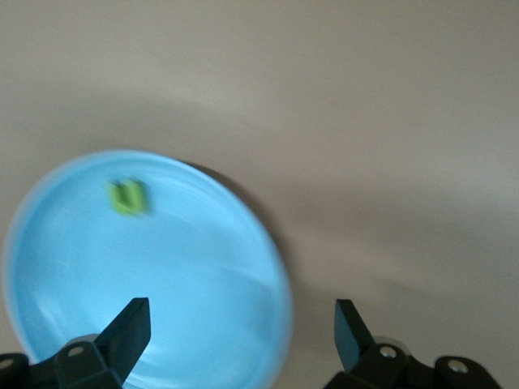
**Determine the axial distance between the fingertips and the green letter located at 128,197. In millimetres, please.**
55 millimetres

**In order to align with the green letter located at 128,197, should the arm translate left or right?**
Left

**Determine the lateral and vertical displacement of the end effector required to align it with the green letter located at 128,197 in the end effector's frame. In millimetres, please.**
81 millimetres to the left and 58 millimetres up

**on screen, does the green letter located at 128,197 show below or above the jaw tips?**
Above

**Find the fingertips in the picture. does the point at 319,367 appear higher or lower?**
Lower

